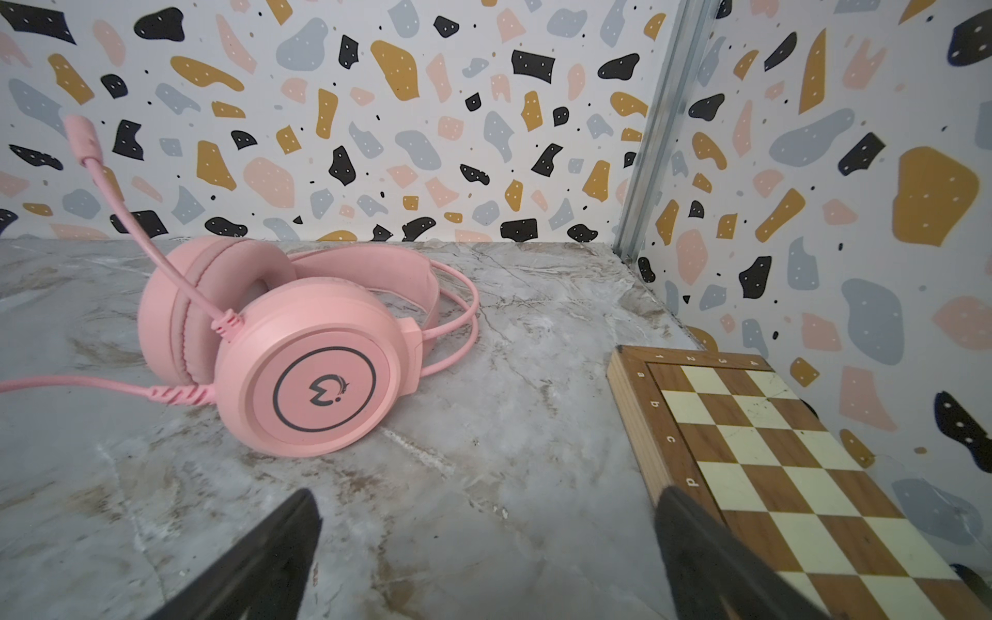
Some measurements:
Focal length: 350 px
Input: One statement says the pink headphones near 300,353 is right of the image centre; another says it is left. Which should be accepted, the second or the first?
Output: the second
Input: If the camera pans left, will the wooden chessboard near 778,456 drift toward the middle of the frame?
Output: no
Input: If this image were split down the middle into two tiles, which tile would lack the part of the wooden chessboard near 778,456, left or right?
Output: left
